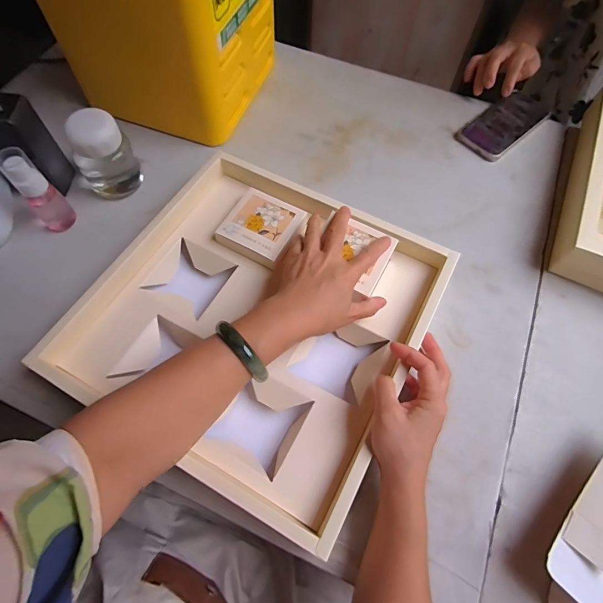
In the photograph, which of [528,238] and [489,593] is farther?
[528,238]

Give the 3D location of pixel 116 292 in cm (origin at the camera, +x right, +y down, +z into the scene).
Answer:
(-21.8, -1.1, 44.4)

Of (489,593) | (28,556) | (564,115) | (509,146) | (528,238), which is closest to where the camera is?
(28,556)

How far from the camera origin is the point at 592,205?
1.552 feet

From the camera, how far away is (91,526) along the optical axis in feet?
0.850

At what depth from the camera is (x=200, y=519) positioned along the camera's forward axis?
1.646 feet

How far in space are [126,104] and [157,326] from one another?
37.1 cm

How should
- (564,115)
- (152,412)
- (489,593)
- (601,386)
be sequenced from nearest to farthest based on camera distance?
1. (152,412)
2. (489,593)
3. (601,386)
4. (564,115)

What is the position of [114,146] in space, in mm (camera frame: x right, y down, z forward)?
(-239, -197, 482)

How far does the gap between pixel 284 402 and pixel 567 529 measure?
28.0cm

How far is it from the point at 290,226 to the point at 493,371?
0.298 metres

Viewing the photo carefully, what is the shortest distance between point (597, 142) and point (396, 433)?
20.17 inches

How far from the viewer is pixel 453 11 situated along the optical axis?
55.22 inches

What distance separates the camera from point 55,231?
528 mm

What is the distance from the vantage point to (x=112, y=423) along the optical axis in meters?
0.286

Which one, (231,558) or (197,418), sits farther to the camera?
(231,558)

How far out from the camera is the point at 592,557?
324 millimetres

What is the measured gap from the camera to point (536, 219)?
21.31 inches

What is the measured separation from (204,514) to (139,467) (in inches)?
10.57

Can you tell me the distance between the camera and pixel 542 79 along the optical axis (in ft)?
2.663

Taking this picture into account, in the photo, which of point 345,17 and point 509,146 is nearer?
point 509,146

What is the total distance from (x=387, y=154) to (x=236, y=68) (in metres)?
0.261

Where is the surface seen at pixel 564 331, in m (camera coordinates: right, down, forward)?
(0.321, 0.036, 0.461)
